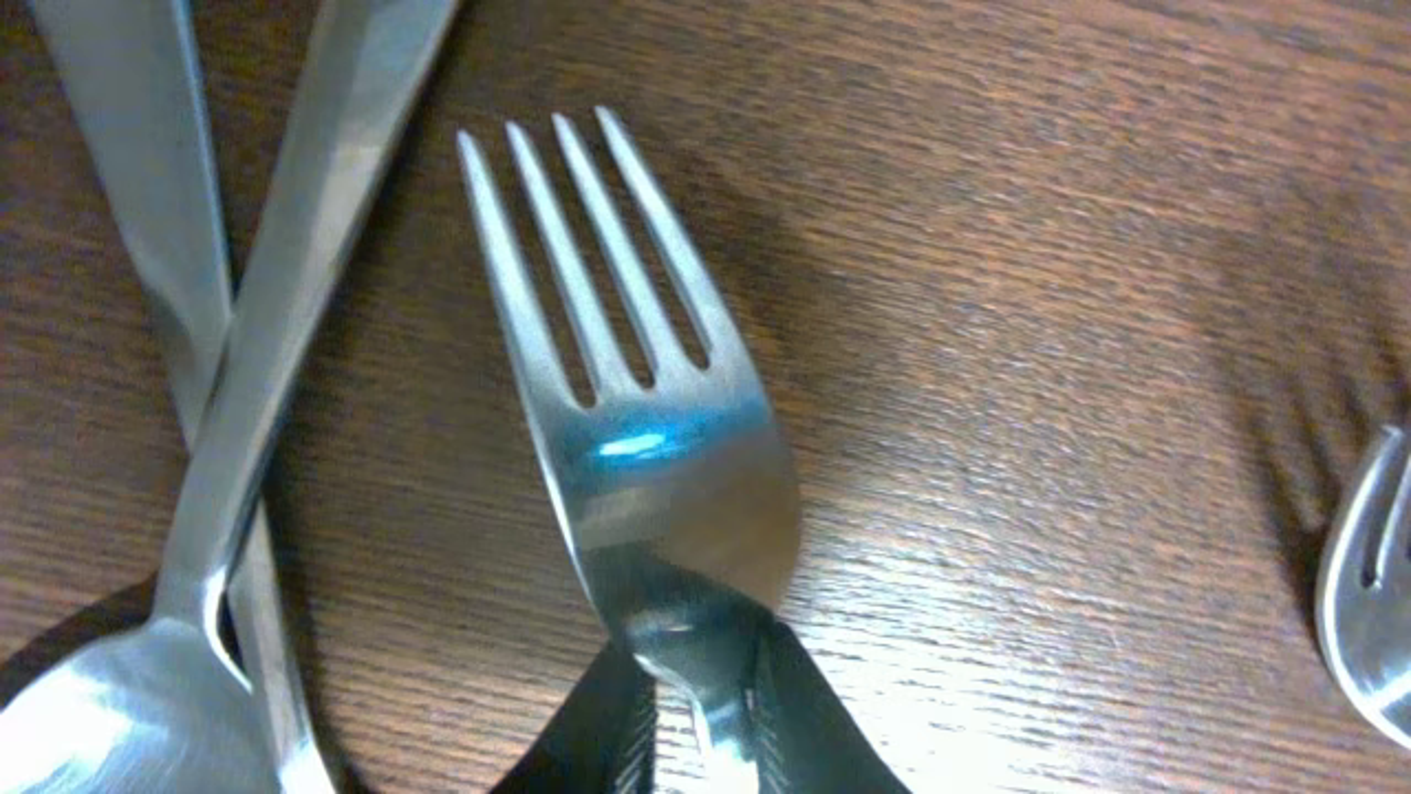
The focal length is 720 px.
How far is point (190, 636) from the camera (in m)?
0.090
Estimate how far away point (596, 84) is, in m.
0.085
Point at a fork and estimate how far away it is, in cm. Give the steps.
Location: (664, 455)
Edges: (555, 503), (778, 428)
Span in pixels = sqrt((778 - 555)^2 + (503 - 428)^2) = 235 px
Physical span: about 3.0 cm
Distance = focal length * physical span / span in pixels = 720 * 3.0 / 235 = 9.2 cm
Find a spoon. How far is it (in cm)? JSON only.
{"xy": [135, 720], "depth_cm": 9.1}
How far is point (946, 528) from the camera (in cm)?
9.5
